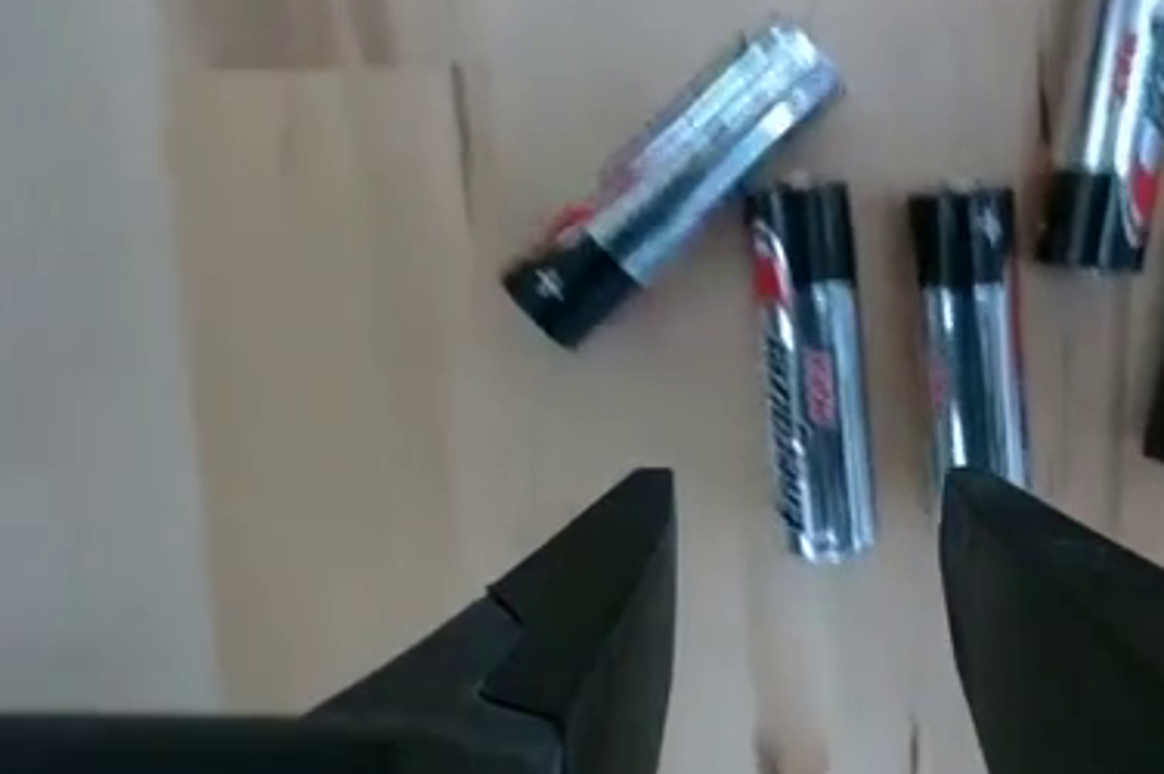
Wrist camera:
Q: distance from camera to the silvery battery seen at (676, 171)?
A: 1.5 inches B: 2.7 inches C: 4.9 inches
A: C
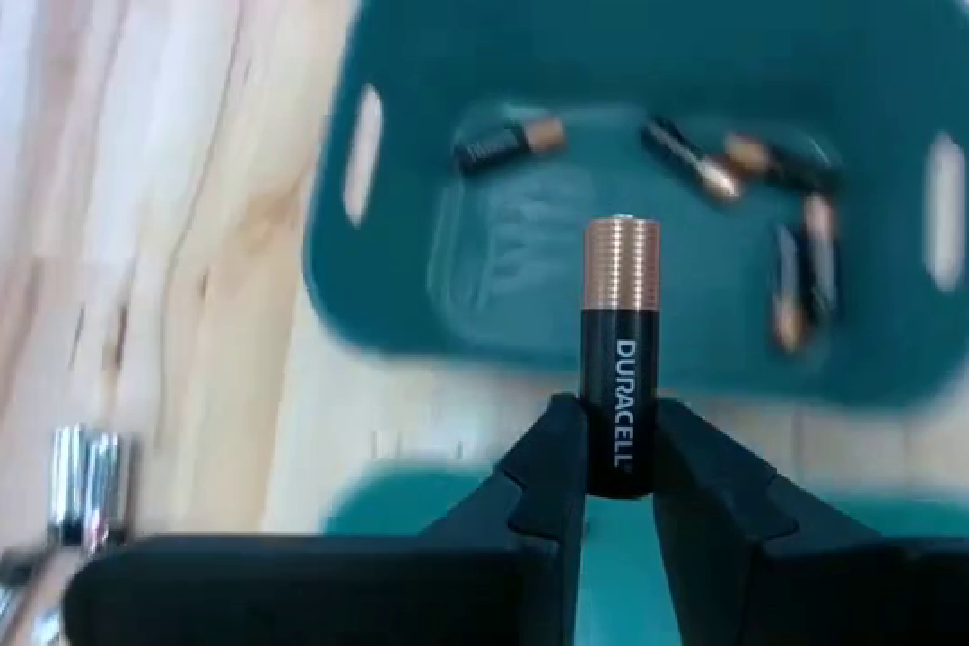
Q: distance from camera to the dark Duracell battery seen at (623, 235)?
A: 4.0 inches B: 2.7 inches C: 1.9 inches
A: A
